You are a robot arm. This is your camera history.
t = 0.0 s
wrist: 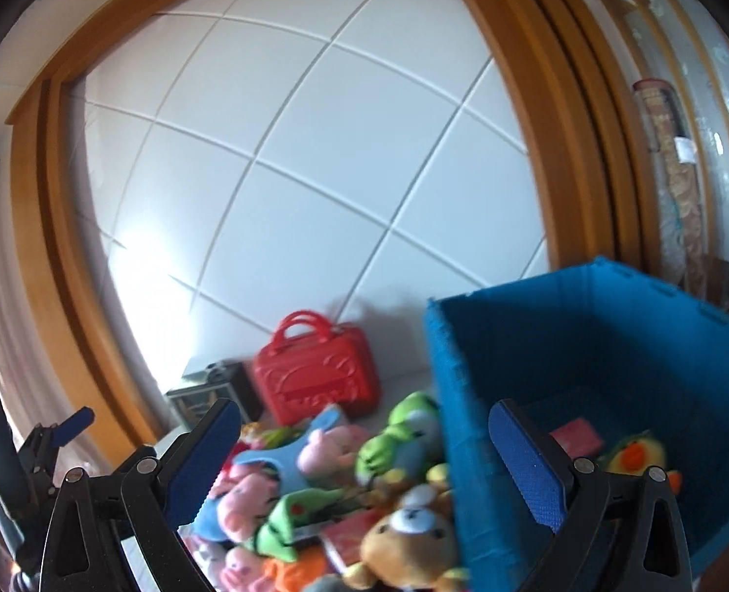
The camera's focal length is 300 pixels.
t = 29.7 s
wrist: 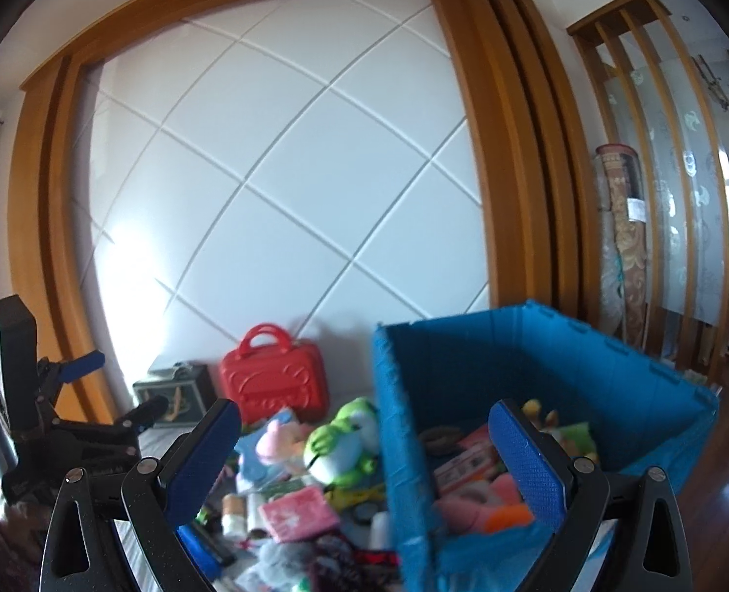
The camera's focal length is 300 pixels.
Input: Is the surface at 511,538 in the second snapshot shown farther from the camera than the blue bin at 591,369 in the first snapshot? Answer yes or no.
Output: no
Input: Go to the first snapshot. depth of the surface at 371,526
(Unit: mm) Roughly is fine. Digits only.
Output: 335
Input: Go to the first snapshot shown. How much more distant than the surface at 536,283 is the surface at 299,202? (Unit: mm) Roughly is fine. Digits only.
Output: 237
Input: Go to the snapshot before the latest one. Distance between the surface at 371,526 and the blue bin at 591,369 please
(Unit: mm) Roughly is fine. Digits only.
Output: 576
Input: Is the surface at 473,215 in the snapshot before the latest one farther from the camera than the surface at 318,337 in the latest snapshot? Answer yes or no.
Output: no
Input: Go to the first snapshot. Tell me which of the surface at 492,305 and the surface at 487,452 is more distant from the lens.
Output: surface at 492,305
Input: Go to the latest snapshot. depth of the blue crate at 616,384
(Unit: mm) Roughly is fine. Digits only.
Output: 352
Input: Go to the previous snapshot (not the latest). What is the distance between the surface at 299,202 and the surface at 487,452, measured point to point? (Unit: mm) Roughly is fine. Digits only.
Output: 732
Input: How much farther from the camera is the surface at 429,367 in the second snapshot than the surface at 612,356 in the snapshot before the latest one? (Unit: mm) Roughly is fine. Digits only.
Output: 251
